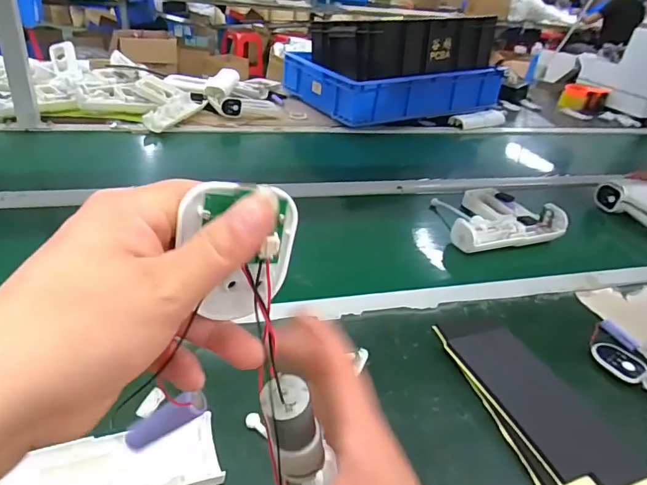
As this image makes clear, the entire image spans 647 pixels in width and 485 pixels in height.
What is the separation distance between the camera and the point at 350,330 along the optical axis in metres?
0.562

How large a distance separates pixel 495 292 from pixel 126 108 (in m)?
0.952

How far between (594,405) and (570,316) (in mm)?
148

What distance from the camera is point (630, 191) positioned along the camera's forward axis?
953 mm

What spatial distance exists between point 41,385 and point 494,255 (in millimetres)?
782

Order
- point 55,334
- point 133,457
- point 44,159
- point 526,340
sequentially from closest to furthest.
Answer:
point 55,334, point 133,457, point 526,340, point 44,159

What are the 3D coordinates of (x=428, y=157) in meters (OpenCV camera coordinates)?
(0.313, -0.261, 1.390)

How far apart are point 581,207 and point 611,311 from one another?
36.6cm

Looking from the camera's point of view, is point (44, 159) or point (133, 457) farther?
point (44, 159)

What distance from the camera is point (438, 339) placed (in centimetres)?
58.4

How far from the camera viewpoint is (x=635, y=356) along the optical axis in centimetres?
62.3

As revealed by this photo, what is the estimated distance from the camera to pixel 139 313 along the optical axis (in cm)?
13.0

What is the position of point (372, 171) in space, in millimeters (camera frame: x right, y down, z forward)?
(140, -208, 1328)

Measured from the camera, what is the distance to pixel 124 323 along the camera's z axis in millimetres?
127

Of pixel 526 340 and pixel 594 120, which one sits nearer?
pixel 526 340

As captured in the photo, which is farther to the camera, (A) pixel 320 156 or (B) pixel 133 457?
(A) pixel 320 156

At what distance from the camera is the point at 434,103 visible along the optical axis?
1350mm

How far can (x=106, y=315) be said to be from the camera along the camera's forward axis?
0.407 feet

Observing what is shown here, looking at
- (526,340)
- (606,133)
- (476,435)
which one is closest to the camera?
(476,435)

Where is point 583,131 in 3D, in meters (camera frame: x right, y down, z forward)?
(0.950, -0.410, 1.741)

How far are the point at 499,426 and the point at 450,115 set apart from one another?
107.3 centimetres

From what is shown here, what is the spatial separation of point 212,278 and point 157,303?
2.1 centimetres

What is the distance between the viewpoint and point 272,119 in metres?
1.215
